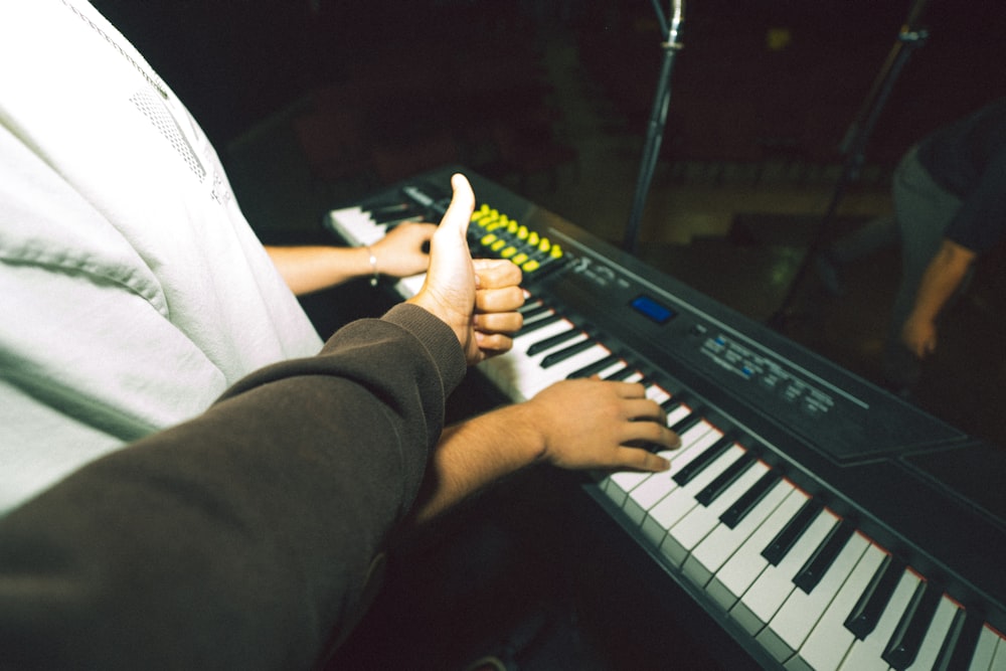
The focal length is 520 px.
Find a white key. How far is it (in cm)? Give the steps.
Location: (810, 604)
Opposite edges: (769, 653), (865, 538)
Apparent span = √((865 − 769)² + (653 − 538)²) = 150 px
Actual span ≈ 12.8 cm
Distance from the camera = focal length × actual span / apparent span = 520 × 12.8 / 150 = 44.4 cm
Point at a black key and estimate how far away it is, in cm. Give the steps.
Location: (874, 598)
Opposite edges: (853, 634), (896, 560)
Apparent span = √((896 − 853)² + (634 − 560)²) = 86 px
Actual span ≈ 7.3 cm
Distance from the camera = focal length × actual span / apparent span = 520 × 7.3 / 86 = 44.1 cm
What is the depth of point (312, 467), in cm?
29.8
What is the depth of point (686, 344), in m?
0.623
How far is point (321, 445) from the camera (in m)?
0.305
